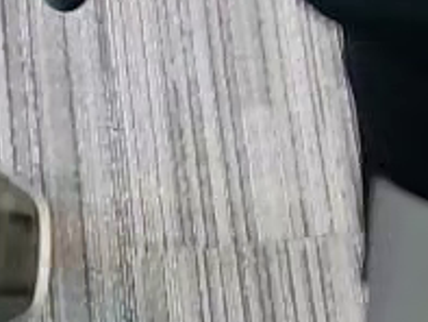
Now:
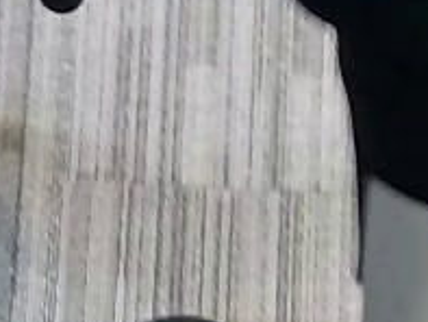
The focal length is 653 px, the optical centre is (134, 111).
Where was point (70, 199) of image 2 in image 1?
[142, 275]
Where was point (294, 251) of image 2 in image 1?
hidden
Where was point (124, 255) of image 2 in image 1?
out of view
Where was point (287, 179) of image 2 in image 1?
hidden
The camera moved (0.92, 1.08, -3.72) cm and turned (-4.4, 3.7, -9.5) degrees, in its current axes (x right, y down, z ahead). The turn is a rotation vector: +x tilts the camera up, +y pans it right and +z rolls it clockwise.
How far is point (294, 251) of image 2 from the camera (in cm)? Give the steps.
Match in image 1: hidden, so can't triangulate
Depth by eye ≈ 59.0 cm
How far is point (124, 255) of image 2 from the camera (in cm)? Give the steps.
Match in image 1: out of view, so can't triangulate
Depth by eye ≈ 53.8 cm
